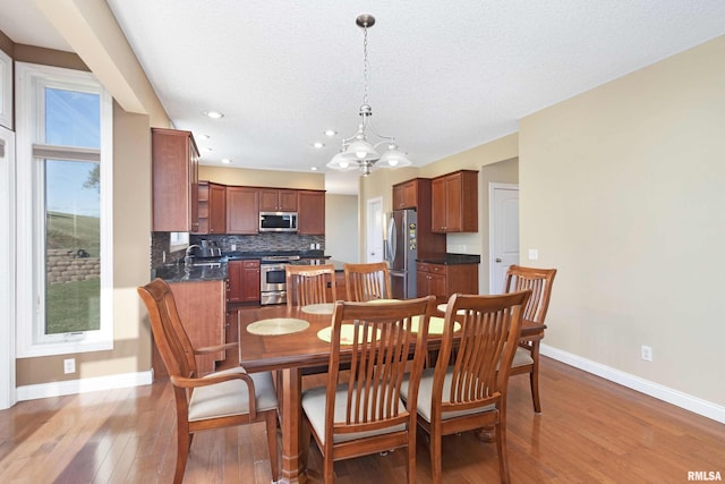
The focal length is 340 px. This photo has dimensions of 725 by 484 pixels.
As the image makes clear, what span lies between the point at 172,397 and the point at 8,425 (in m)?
0.96

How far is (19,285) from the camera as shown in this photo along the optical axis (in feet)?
8.53

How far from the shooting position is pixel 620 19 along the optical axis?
2.22 meters

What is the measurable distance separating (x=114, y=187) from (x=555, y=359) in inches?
177

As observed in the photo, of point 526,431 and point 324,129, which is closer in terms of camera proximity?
point 526,431

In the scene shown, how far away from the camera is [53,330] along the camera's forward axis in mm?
2764

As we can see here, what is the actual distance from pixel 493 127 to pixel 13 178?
470 cm

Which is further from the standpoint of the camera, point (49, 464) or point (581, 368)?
point (581, 368)

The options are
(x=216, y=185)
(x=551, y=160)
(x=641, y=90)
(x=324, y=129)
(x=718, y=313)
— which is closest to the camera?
(x=718, y=313)

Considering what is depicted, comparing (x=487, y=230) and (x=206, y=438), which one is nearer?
(x=206, y=438)

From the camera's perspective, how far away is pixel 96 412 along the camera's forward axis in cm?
249

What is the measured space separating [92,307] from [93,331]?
198 mm

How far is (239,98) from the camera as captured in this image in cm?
348

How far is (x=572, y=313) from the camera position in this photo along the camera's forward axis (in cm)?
343

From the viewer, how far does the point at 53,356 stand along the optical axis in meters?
2.73

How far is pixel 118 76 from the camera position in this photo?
2359mm

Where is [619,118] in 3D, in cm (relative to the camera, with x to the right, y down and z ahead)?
(224, -108, 301)

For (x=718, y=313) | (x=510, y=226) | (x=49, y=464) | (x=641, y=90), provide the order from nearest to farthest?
1. (x=49, y=464)
2. (x=718, y=313)
3. (x=641, y=90)
4. (x=510, y=226)

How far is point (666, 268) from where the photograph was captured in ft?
8.84

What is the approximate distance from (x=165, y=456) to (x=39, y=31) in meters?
3.00

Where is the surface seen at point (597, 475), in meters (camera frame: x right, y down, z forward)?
(1.24, 1.23, 1.82)

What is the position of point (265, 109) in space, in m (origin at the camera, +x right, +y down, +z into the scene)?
(-1.07, -1.46, 3.79)

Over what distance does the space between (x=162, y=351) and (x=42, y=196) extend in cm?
215
